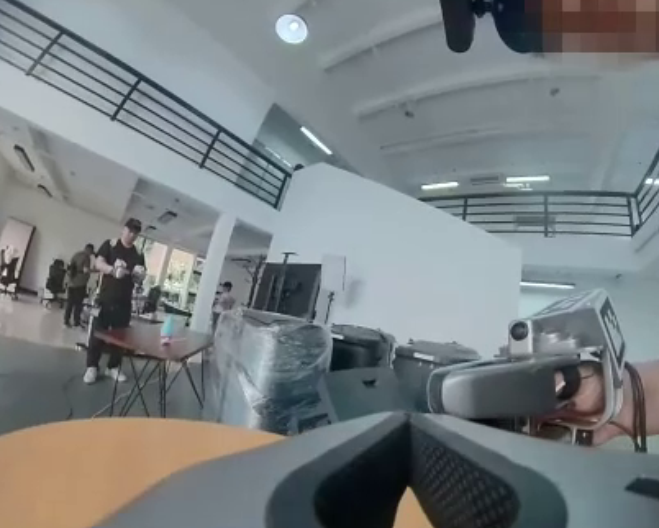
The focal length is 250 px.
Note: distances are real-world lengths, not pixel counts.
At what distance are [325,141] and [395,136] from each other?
2.311 m

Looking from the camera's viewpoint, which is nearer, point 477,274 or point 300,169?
point 477,274

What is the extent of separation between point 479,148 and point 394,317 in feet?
20.909

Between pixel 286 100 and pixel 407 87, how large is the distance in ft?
10.208

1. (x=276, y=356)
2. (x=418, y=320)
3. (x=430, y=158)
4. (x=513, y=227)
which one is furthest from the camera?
(x=430, y=158)

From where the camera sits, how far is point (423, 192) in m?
8.805

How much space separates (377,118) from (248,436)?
8.097 meters

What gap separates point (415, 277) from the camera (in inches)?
119.88

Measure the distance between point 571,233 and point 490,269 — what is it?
2652 millimetres

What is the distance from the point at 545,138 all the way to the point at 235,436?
827.9 centimetres

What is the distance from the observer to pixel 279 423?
140.8 centimetres

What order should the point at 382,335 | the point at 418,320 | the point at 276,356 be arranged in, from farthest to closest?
the point at 418,320
the point at 382,335
the point at 276,356

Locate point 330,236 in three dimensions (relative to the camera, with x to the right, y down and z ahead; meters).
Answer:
(0.008, -0.467, 4.335)

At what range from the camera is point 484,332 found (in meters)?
2.271

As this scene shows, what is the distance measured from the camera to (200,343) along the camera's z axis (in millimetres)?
2198

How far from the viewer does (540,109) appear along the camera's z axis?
4.109 metres

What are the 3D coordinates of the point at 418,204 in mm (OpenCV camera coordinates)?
(1227, -875, 3300)

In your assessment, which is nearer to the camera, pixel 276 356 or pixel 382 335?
pixel 276 356

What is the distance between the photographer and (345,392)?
108.3 cm

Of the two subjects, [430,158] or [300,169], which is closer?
[300,169]

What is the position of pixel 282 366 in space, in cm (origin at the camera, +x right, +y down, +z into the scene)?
(-30.7, 61.9, 148.9)

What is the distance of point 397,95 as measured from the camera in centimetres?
590.9

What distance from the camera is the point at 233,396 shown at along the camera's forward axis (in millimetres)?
1504
